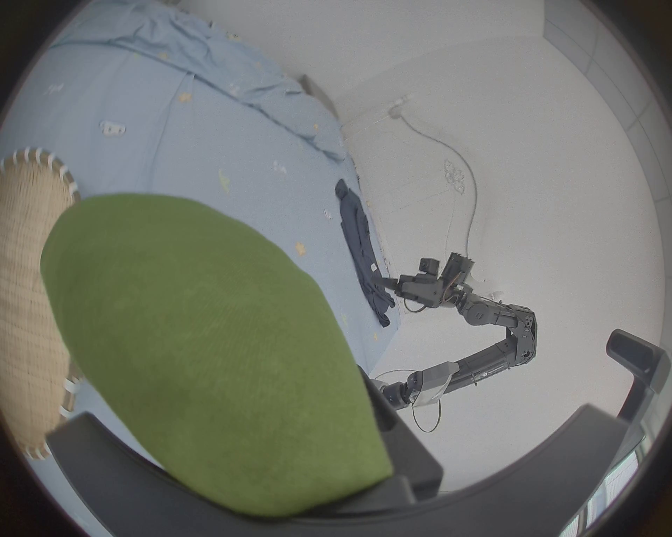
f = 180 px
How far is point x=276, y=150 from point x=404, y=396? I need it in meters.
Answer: around 0.804m
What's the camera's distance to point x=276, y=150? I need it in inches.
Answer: around 18.2in
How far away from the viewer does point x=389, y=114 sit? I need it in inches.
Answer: around 39.3in
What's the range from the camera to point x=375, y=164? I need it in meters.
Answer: around 1.082m
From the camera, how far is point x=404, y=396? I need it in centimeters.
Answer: around 43.2cm
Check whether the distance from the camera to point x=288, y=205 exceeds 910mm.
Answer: no
